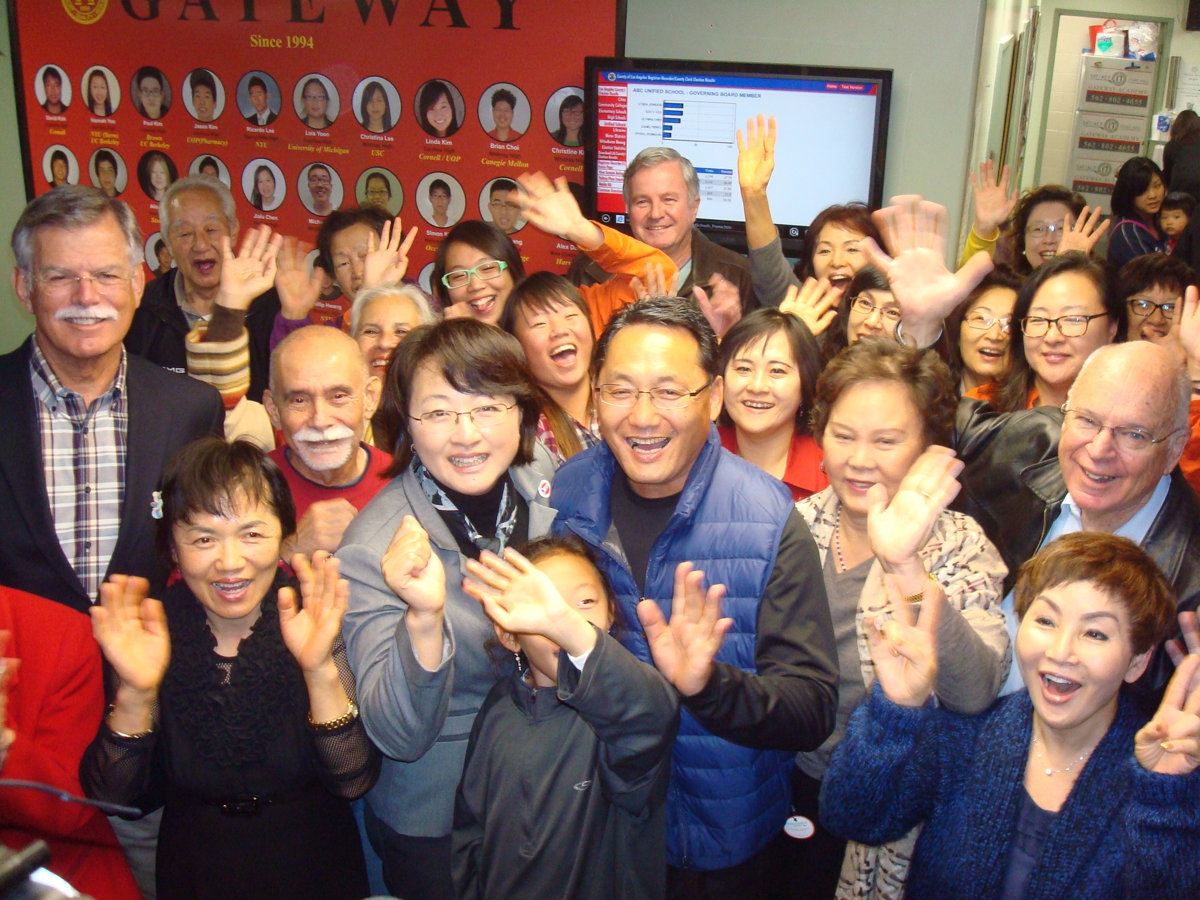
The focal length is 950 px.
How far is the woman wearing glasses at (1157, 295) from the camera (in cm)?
310.0
